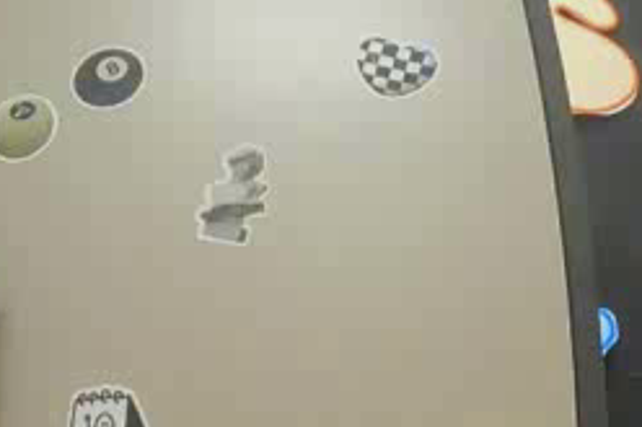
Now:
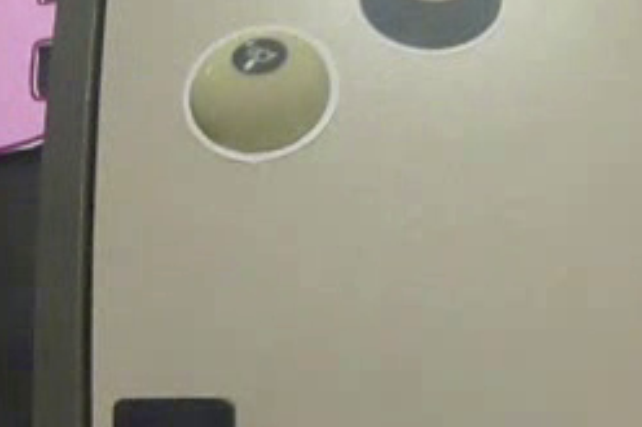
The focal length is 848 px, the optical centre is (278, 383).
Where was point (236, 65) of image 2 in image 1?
[11, 115]
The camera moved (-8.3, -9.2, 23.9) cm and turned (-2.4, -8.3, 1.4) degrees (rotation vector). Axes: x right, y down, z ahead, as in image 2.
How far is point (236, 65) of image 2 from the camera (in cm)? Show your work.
Same point in image 1: (11, 115)
Lens distortion: too large to triangulate
Depth by eye ≈ 23.6 cm
